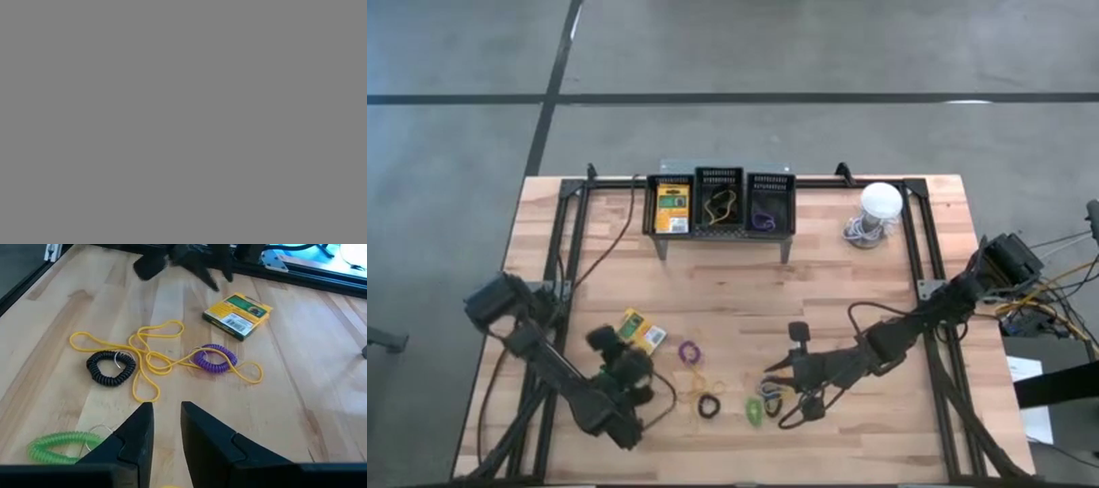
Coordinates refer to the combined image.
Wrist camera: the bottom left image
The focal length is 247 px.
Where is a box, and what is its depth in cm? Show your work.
Position in the image: (238, 313)
Endpoints: (218, 301), (258, 325)
Span in the image = √((258 - 218)² + (325 - 301)²) = 47 px
Real span ≈ 7.3 cm
Distance from the camera = focal length × real span / span in the image = 247 × 7.3 / 47 = 38.4 cm
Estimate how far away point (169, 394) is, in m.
0.259
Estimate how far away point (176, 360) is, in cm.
29.6
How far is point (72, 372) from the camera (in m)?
0.261
